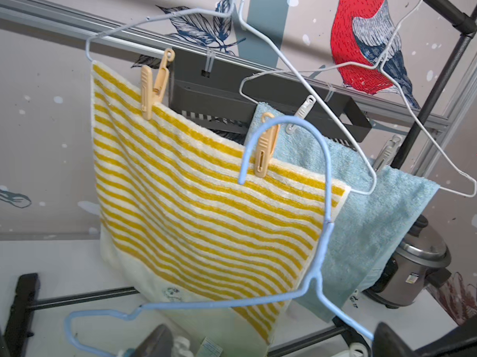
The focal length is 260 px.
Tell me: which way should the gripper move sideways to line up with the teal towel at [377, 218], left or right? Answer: right
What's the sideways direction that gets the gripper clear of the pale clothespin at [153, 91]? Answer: right
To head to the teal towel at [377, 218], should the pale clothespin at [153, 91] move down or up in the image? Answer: down
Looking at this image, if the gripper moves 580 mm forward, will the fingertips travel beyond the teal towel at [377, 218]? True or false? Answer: true
